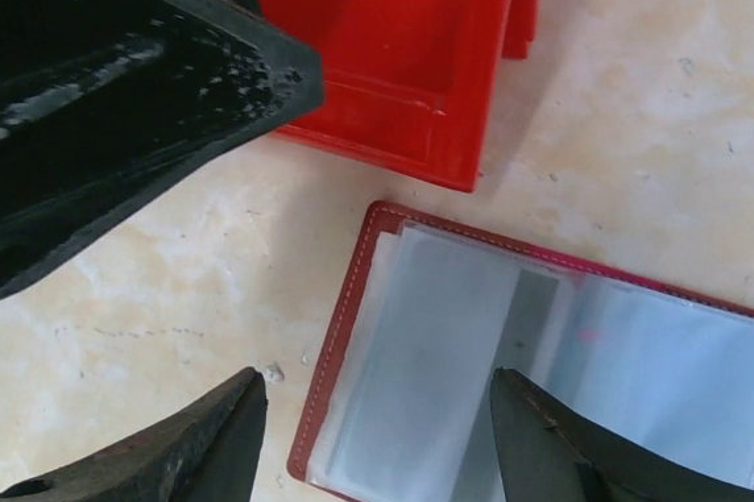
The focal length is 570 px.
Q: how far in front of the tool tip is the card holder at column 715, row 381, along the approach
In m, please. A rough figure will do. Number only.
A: 0.01
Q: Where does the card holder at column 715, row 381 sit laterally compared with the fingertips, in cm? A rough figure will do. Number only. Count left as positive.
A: -10
